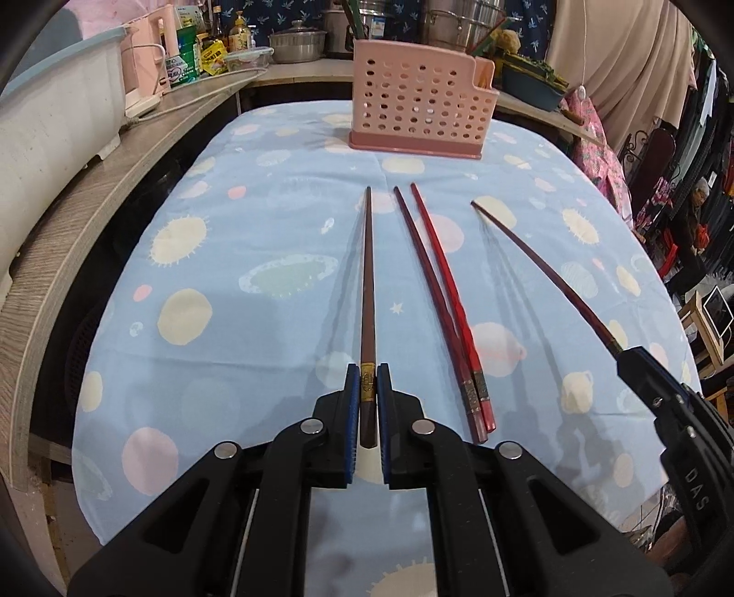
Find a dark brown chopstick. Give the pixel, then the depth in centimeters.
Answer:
(367, 285), 18.9 centimeters

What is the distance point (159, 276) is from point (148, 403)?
112mm

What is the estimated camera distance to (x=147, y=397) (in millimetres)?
138

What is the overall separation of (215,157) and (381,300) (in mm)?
309

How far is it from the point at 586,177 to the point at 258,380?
0.611 meters

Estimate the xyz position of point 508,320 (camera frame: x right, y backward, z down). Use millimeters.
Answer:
(106, -194, 17)

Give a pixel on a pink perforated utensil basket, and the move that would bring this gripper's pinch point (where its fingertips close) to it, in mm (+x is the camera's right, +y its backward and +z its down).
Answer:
(420,99), offset (63, -142, -271)

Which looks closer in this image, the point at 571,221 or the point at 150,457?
the point at 150,457

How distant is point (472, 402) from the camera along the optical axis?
15.3 centimetres

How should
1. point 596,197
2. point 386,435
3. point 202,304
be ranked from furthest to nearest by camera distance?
point 596,197 → point 202,304 → point 386,435

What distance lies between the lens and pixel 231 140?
33.8 centimetres

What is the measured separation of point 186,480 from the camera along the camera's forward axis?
0.047m

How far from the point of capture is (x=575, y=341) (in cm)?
18.6

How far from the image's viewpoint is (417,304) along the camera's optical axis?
0.644 ft

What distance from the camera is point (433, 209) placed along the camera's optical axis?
25.9 cm

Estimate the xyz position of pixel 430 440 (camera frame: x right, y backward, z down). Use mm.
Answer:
(17, -69, 39)

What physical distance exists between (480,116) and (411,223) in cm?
20.7

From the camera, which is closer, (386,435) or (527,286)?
(386,435)

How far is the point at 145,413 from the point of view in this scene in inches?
5.19

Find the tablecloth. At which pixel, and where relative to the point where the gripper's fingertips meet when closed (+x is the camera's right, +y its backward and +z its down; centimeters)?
(230, 239), offset (-12.0, -9.0, -8.5)
